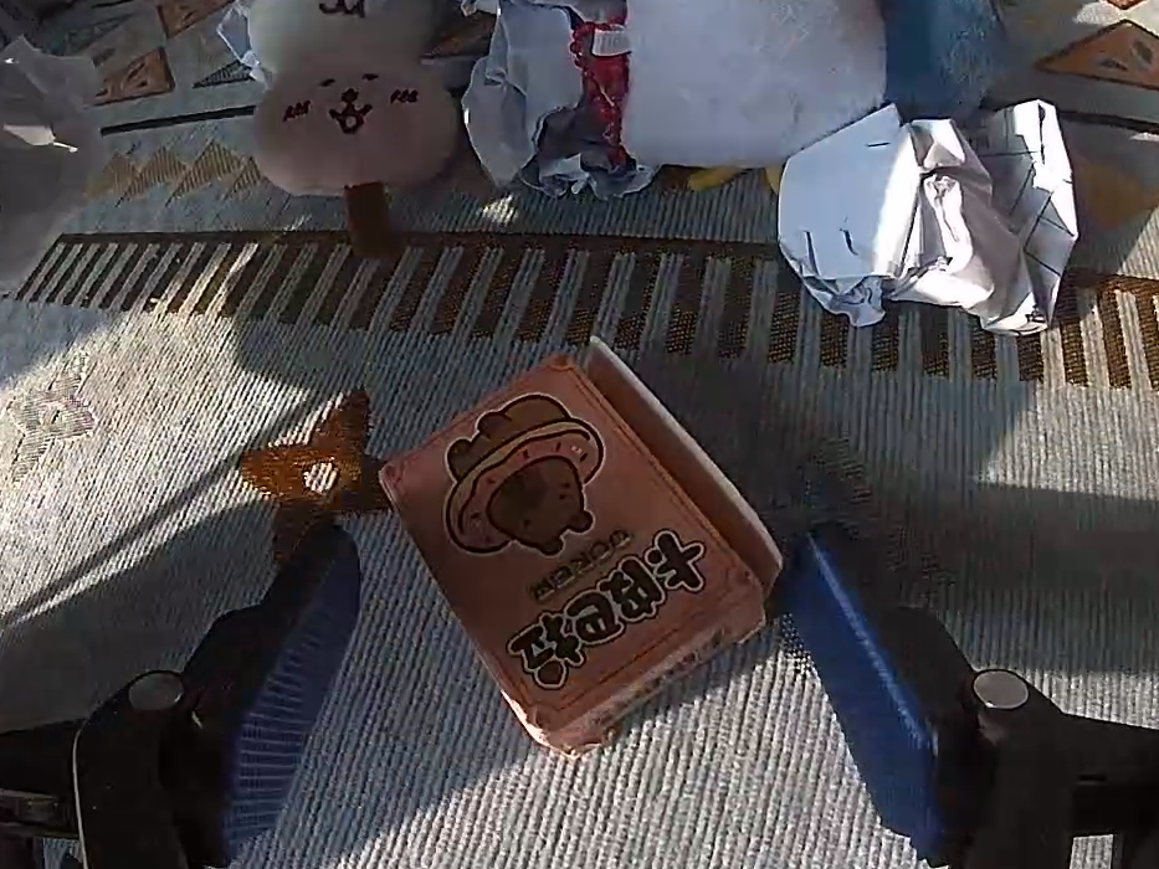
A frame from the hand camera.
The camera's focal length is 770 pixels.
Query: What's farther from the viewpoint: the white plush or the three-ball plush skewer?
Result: The three-ball plush skewer.
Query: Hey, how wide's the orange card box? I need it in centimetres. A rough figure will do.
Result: 5 centimeters.
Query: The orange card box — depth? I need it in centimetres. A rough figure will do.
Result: 11 centimeters.
